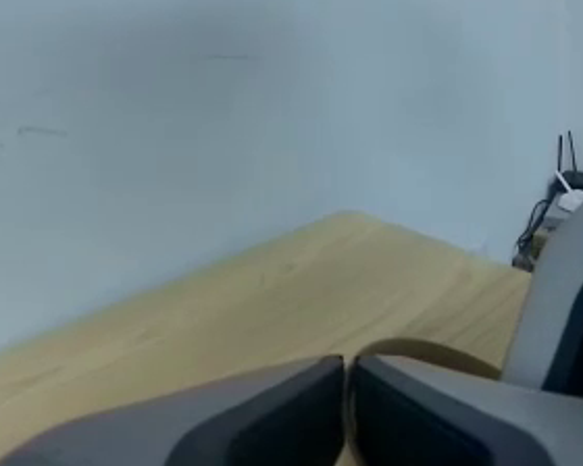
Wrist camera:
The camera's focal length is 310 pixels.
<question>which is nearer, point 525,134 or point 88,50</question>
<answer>point 88,50</answer>
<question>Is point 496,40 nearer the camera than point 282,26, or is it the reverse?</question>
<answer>point 282,26</answer>
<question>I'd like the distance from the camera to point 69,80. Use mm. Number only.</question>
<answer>252</answer>
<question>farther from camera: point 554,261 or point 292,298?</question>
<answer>point 292,298</answer>
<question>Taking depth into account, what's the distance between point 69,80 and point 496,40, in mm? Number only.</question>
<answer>693</answer>
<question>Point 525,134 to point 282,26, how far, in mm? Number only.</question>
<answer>647</answer>
